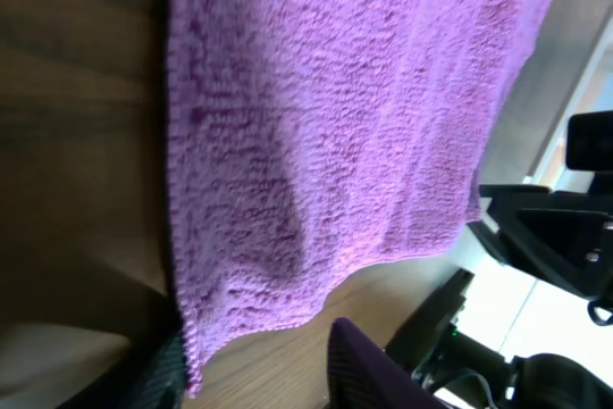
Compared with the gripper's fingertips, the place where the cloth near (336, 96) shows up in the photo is higher.
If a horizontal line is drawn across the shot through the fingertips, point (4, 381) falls below it.
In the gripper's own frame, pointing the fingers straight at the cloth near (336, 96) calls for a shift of 2.4 cm right and 5.4 cm up.
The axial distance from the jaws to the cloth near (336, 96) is 3.6 cm.
